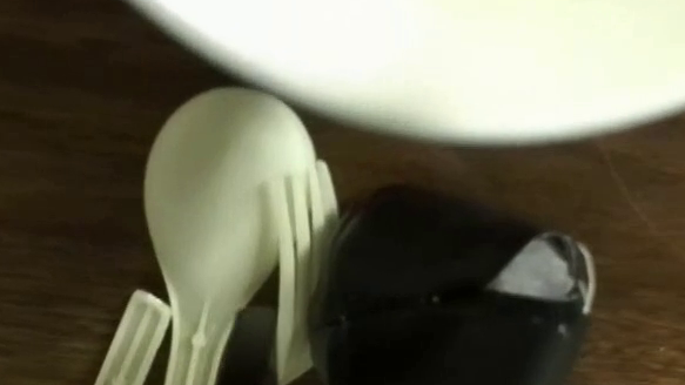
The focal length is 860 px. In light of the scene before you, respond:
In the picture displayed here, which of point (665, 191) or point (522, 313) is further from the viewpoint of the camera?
point (665, 191)

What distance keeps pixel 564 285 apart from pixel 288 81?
0.095 m

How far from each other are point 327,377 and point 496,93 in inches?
4.31

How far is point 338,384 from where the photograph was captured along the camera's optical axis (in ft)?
0.563

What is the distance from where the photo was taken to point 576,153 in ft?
0.635

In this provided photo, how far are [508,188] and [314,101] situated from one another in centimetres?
13.0

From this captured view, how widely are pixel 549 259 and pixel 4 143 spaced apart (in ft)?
0.384

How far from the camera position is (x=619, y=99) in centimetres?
7.6

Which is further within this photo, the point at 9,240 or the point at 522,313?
the point at 9,240

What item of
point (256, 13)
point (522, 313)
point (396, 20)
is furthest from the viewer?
point (522, 313)

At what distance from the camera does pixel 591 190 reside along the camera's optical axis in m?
0.197

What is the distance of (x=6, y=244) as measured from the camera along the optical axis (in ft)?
0.634

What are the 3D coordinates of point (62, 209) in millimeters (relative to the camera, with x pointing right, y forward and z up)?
(-62, 192, -4)

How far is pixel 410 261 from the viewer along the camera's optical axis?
0.163 metres

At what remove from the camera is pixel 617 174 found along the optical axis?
19.6 cm

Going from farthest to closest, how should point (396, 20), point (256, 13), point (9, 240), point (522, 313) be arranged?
point (9, 240), point (522, 313), point (396, 20), point (256, 13)

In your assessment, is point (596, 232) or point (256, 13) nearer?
point (256, 13)

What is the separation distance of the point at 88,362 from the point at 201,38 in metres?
0.153

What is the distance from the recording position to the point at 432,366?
16.0cm

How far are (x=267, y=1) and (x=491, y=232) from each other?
89 mm

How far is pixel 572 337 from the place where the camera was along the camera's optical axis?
6.15 inches

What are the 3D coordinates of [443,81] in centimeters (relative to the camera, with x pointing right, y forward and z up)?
(0.9, 7.8, 1.0)

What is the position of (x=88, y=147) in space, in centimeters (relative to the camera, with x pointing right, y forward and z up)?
(-5.5, 18.8, 1.0)
